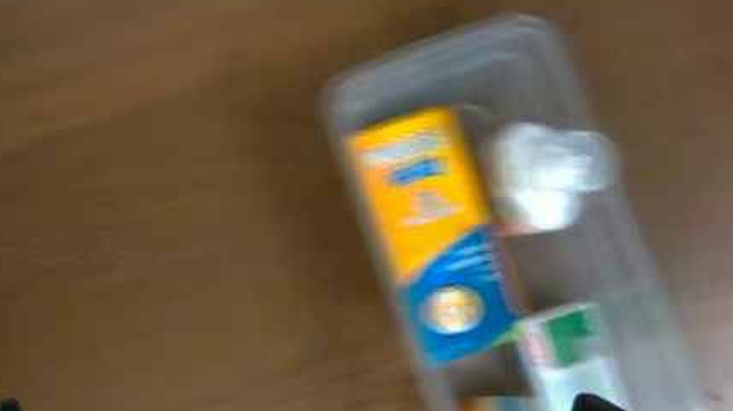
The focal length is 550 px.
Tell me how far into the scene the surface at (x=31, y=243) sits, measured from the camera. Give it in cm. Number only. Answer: 41
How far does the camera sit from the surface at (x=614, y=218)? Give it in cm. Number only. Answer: 42
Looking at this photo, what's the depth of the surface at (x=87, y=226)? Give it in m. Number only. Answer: 0.41
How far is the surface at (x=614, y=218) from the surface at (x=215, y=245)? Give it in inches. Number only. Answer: 12
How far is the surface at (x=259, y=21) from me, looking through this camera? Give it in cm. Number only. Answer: 44
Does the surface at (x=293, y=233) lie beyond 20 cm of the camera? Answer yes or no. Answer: Yes
